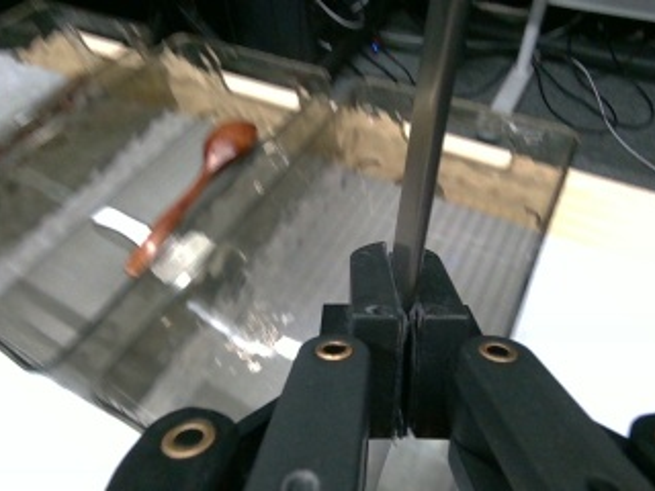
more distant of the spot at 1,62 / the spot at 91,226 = the spot at 1,62
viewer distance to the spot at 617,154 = 124.0 cm
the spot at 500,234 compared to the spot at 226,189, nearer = the spot at 226,189
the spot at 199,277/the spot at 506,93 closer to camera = the spot at 199,277
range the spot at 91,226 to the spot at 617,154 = 137.0 cm
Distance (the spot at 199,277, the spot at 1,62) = 35.0 cm
